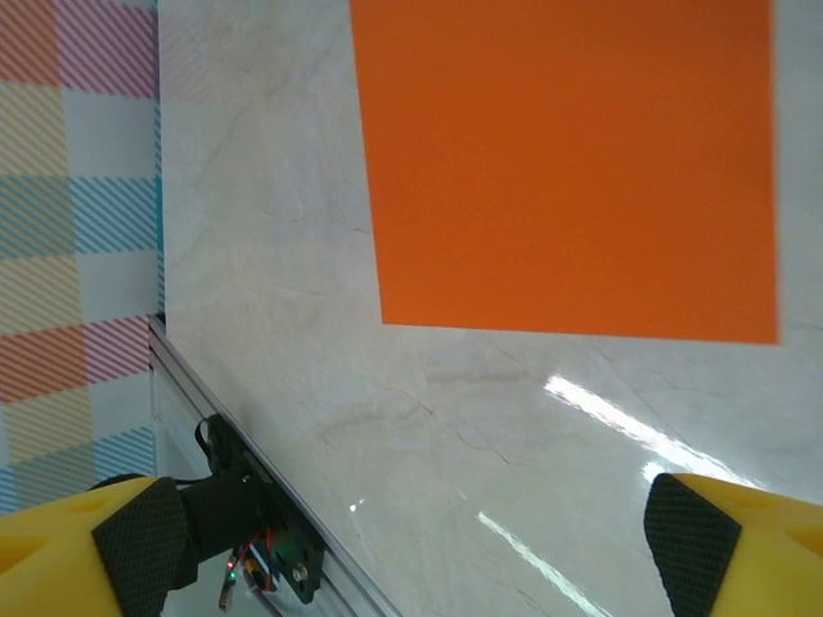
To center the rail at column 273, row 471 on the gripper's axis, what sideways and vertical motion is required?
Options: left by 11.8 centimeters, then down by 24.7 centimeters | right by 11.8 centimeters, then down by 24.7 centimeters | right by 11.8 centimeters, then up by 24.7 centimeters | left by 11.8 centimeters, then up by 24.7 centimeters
left by 11.8 centimeters, then down by 24.7 centimeters
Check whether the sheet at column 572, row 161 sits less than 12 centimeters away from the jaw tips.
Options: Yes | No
No
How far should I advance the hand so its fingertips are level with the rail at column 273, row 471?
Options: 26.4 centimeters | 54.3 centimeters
26.4 centimeters
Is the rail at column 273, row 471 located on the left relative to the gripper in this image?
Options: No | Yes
Yes
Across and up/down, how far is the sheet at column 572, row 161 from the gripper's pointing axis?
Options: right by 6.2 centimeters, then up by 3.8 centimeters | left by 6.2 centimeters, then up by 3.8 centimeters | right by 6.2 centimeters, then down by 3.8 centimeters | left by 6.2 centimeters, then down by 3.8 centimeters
right by 6.2 centimeters, then up by 3.8 centimeters
